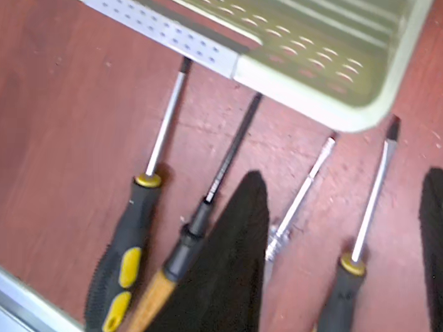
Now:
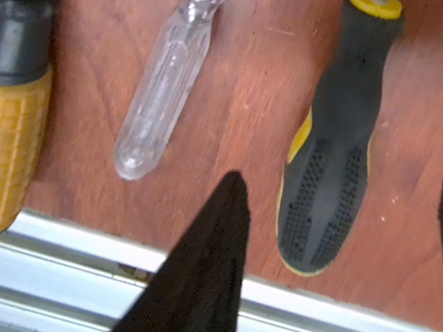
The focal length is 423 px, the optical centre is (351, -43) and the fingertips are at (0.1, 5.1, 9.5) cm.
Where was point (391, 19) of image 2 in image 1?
[360, 275]
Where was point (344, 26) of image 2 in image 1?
[337, 277]
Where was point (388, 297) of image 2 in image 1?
out of view
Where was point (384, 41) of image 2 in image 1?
[356, 287]
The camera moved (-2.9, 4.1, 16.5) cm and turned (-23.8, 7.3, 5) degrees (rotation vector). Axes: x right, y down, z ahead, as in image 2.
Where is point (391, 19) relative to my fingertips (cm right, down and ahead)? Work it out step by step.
Match in image 1: (360, 275)
Lens distortion: small
With the camera's turn undone = (360, 275) rotated by (23.8, -7.3, -5) degrees = (324, 57)
Disparity in x = 324 - 391 = -67 px
Pixels from centre = 324 - 351 = -27 px
Depth = (focal length · move right - pixels from centre · move ahead) / disparity = (423 · (-2.9) - (-27) · 16.5) / (-67) = (-1226.7 - (-445.5)) / (-67) = -781.2 / (-67) = 11.7 cm
Right of the camera = (x - centre x) · depth / focal length = (391 - 351) · 11.7 / 423 = 1.1 cm
Down from the camera = (y - centre y) · depth / focal length = (19 - (-43)) · 11.7 / 423 = 1.7 cm
Offset = (right, down, depth) - fingertips = (1.1, 1.7, 11.7) - (0.1, 5.1, 9.5) = (1.0, -3.4, 2.2) cm
Would the fingertips close on that exact spot? no
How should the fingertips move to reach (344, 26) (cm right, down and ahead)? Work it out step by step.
Match in image 1: (337, 277)
Lens distortion: small, but non-square pixels can throw off triangulation
Depth ≈ 11.2 cm
Right of the camera = (x - centre x) · depth / focal length = (344 - 351) · 11.2 / 423 = -0.2 cm
Down from the camera = (y - centre y) · depth / focal length = (26 - (-43)) · 11.2 / 423 = 1.8 cm
Offset = (right, down, depth) - fingertips = (-0.2, 1.8, 11.2) - (0.1, 5.1, 9.5) = (-0.3, -3.3, 1.7) cm
Would the fingertips close on that exact spot? no
